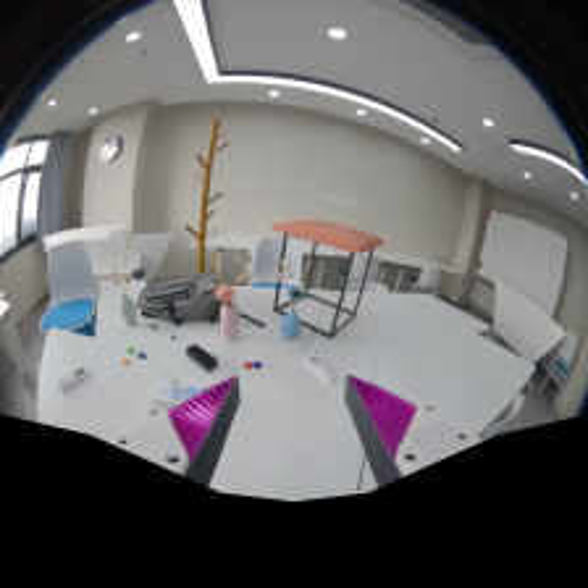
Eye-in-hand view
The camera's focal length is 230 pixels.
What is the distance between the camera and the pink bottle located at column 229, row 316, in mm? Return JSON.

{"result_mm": 872}

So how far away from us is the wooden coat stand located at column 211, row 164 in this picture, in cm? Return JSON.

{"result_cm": 122.5}

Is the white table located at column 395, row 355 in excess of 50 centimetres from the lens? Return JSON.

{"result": true}

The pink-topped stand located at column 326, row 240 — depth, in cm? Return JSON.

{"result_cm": 88.0}

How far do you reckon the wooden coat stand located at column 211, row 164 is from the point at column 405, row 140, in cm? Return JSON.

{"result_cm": 314.1}

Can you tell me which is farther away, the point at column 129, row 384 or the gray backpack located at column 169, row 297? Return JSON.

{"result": "gray backpack located at column 169, row 297"}

